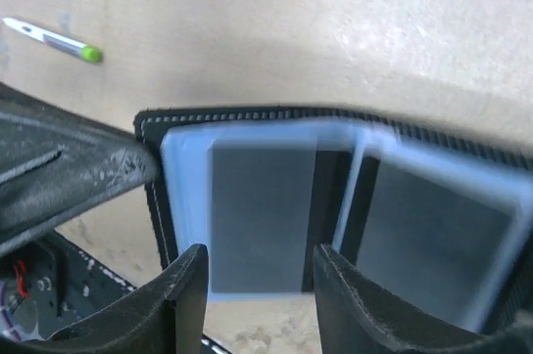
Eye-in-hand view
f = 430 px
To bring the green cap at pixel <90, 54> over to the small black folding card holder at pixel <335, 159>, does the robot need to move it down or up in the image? down
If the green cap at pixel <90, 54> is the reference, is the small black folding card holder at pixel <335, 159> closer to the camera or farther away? closer
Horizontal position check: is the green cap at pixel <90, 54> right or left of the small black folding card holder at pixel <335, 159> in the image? left
